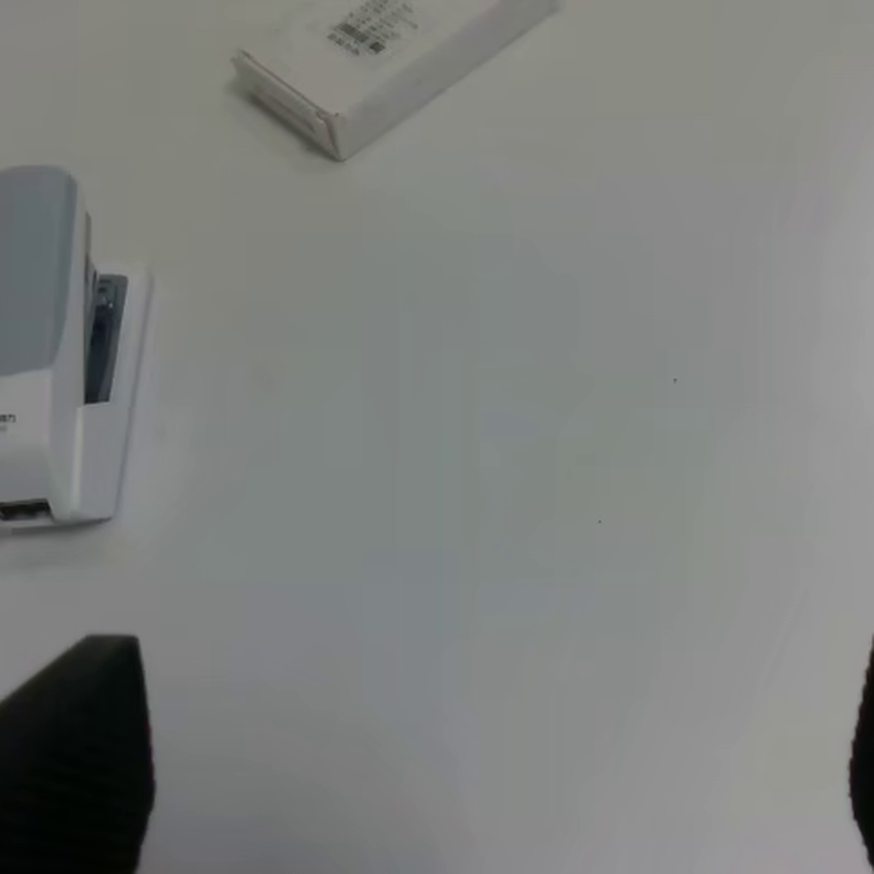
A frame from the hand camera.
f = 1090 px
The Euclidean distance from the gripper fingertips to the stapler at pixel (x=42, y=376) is 31.2 centimeters.
